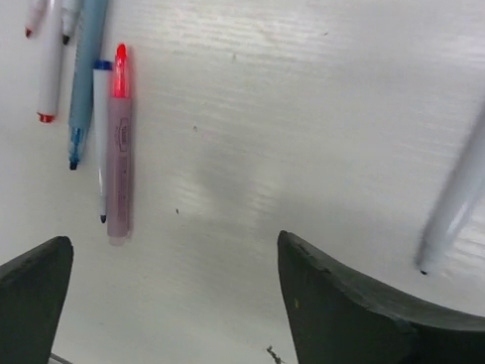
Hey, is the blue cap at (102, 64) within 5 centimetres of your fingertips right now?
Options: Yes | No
No
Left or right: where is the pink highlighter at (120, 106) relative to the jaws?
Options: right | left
left
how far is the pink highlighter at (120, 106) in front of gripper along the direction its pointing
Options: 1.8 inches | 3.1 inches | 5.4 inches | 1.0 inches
3.1 inches
